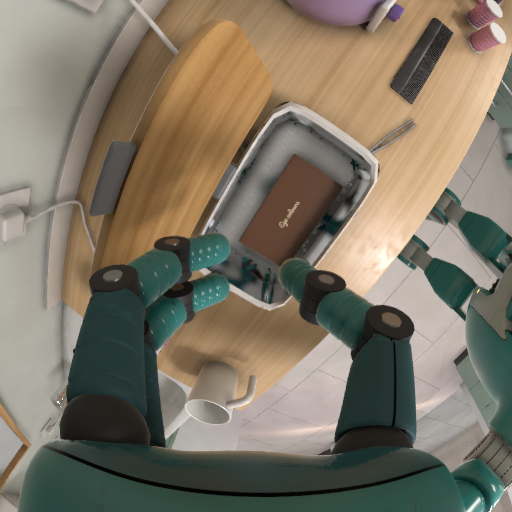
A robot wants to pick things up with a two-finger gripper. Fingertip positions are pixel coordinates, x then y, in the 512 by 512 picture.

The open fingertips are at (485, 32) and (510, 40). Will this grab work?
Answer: No

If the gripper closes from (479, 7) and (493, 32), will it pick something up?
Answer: No

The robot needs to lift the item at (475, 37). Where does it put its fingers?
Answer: [[475, 22], [496, 53]]

